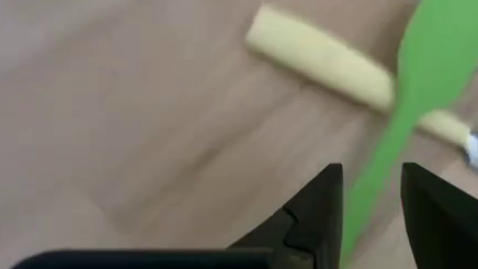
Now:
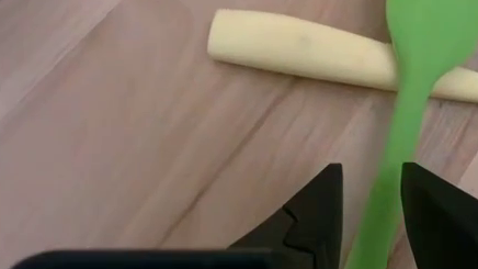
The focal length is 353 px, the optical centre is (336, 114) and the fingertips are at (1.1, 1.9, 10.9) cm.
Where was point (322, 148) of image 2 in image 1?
[314, 148]
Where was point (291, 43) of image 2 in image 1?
[318, 51]
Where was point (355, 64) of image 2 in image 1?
[365, 83]
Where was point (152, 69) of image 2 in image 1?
[193, 42]
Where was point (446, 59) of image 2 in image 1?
[436, 99]
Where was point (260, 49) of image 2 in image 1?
[292, 50]
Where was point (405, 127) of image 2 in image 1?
[390, 147]
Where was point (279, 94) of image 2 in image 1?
[288, 92]
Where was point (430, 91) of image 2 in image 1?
[416, 122]
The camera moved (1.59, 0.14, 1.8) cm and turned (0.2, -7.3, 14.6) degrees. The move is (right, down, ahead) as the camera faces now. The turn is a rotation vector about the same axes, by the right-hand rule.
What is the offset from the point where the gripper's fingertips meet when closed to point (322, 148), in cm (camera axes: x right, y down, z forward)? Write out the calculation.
Same point in image 1: (314, 148)
Lens distortion: small
Corrected for the turn = (314, 148) rotated by (-0.2, 7.3, -14.6) degrees = (368, 148)
Parallax in x = 368 - 322 = 46 px
Pixels from centre = 368 - 336 = 32 px
Depth = (focal length × move right - pixels from centre × move ahead) / parallax = (353 × 1.59 - 32 × 1.8) / 46 = (561.27 - 57.6) / 46 = 503.67 / 46 = 10.9 cm
Right of the camera = (x - centre x) × depth / focal length = (322 - 336) × 10.9 / 353 = -0.4 cm
Down from the camera = (y - centre y) × depth / focal length = (148 - 114) × 10.9 / 353 = 1.0 cm
From the fingertips = (right, down, depth) - fingertips = (-0.4, 1.0, 10.9) - (1.1, 1.9, 10.9) = (-1.5, -0.9, 0.0) cm
Between the fingers? yes
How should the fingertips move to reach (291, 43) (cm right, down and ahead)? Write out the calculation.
Same point in image 1: (318, 51)
Lens distortion: small
Corrected for the turn = (318, 51) rotated by (-0.2, 7.3, -14.6) degrees = (347, 53)
Parallax in x = 347 - 291 = 56 px
Pixels from centre = 347 - 336 = 11 px
Depth = (focal length × move right - pixels from centre × move ahead) / parallax = (353 × 1.59 - 11 × 1.8) / 56 = (561.27 - 19.8) / 56 = 541.47 / 56 = 9.7 cm
Right of the camera = (x - centre x) × depth / focal length = (291 - 336) × 9.7 / 353 = -1.2 cm
Down from the camera = (y - centre y) × depth / focal length = (43 - 114) × 9.7 / 353 = -2.0 cm
From the fingertips = (right, down, depth) - fingertips = (-1.2, -2.0, 9.7) - (1.1, 1.9, 10.9) = (-2.3, -3.9, -1.2) cm
Between the fingers? no
